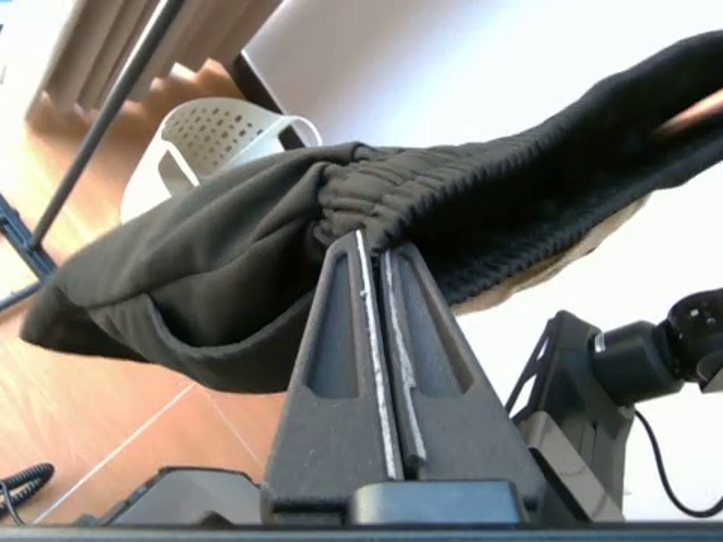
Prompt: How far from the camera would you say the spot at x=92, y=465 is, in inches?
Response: ~35.8 in

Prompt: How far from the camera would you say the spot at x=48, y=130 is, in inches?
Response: ~45.0 in

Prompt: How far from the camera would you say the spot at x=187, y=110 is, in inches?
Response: ~42.9 in

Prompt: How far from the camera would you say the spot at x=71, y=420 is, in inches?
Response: ~36.1 in

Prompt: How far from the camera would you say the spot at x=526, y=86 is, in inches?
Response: ~50.8 in

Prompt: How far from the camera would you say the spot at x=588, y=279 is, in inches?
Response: ~50.5 in

